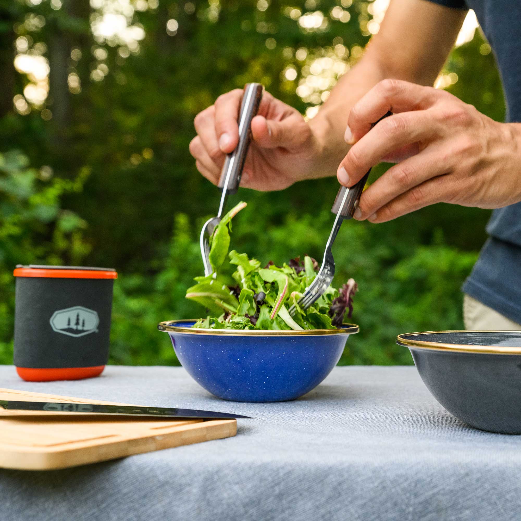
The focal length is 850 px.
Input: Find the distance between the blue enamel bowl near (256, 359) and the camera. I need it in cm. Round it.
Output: 63 cm
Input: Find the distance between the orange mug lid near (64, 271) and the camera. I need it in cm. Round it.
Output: 75 cm
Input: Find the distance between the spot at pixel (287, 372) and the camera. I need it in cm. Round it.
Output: 64 cm
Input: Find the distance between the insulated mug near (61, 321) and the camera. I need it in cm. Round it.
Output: 75 cm
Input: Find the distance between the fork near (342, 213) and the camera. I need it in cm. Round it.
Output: 66 cm
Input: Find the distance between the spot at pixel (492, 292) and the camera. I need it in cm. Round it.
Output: 92 cm
